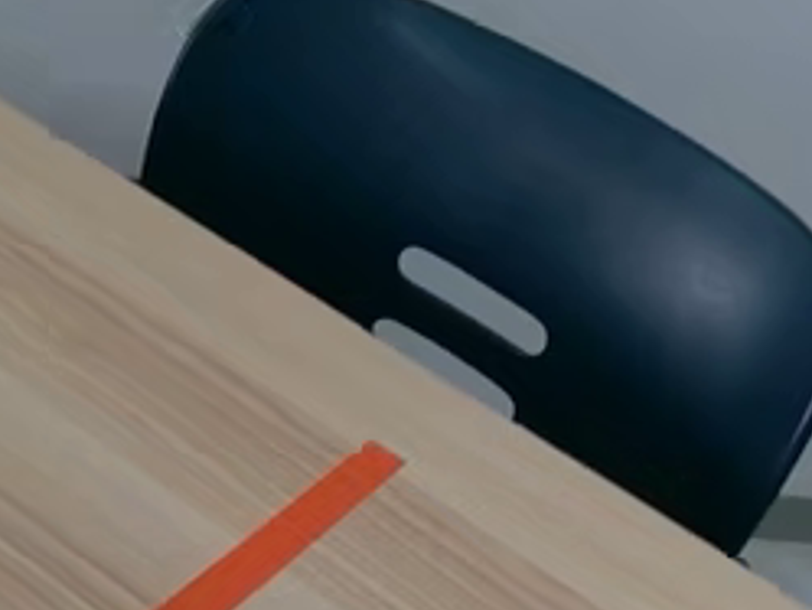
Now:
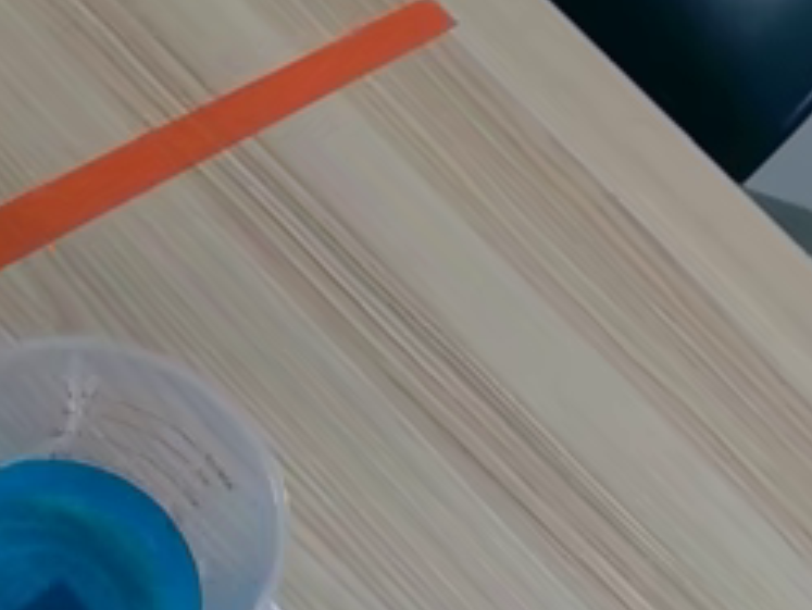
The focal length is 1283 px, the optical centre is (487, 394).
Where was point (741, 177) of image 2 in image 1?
[742, 546]
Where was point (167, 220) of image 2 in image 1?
out of view
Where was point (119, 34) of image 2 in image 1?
[45, 563]
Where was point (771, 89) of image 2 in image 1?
[753, 443]
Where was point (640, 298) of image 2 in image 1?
out of view
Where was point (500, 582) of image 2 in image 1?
out of view
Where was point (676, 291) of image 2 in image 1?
out of view
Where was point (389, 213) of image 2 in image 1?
out of view
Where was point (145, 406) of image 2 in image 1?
out of view
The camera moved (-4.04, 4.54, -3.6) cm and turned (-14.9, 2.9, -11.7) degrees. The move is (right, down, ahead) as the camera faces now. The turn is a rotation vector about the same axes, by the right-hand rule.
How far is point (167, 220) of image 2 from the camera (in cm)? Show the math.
In image 1: out of view, so can't triangulate
Depth ≈ 46.3 cm
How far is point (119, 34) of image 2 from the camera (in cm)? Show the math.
In image 1: (45, 563)
Lens distortion: small
Without the rotation = (45, 563) rotated by (14.9, -2.9, 11.7) degrees = (-25, 127)
Parallax in x = -25 - 119 = -144 px
Pixels from centre = -25 - 487 = -512 px
Depth = (focal length · move right - pixels from centre · move ahead) / parallax = (1283 · (-4.04) - (-512) · (-3.6)) / (-144) = (-5183.32 - 1843.2) / (-144) = -7026.52 / (-144) = 48.8 cm
